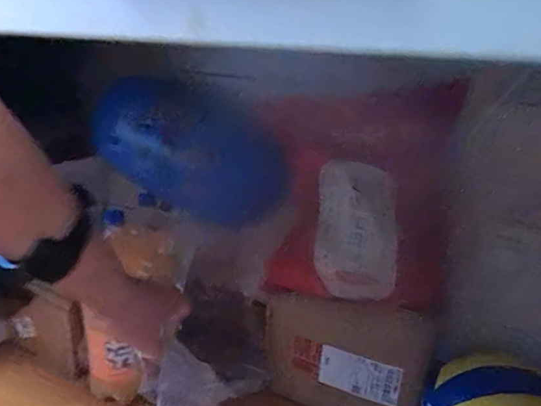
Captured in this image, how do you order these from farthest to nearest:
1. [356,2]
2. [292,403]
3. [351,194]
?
[292,403], [351,194], [356,2]

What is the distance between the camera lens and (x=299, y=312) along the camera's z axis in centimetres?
81.2

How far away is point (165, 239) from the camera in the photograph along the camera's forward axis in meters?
0.864

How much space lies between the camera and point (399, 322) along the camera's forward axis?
28.55 inches

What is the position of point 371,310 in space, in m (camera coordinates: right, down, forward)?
(0.153, 0.163, 0.741)

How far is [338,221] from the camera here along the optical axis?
0.725 meters

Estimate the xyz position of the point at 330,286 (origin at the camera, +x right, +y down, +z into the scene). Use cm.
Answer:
(9.4, 13.1, 76.4)

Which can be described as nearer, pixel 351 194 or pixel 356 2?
pixel 356 2

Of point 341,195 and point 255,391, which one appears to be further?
point 255,391

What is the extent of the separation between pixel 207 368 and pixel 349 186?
352 millimetres

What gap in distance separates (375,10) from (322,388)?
2.257 feet

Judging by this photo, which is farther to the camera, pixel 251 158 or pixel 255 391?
pixel 255 391

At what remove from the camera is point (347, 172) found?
0.693 m

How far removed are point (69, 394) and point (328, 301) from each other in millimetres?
483

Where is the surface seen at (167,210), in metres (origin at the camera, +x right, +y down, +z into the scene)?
(-0.183, 0.014, 0.858)

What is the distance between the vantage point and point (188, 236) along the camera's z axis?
0.855 meters

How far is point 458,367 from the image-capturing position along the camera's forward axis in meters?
0.695

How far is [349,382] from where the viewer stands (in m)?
0.781

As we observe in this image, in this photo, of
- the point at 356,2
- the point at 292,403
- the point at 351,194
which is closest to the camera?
the point at 356,2

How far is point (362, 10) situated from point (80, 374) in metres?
0.847

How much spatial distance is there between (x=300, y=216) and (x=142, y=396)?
40.1 centimetres

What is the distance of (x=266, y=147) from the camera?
73.6 centimetres

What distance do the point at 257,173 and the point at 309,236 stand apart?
127 millimetres
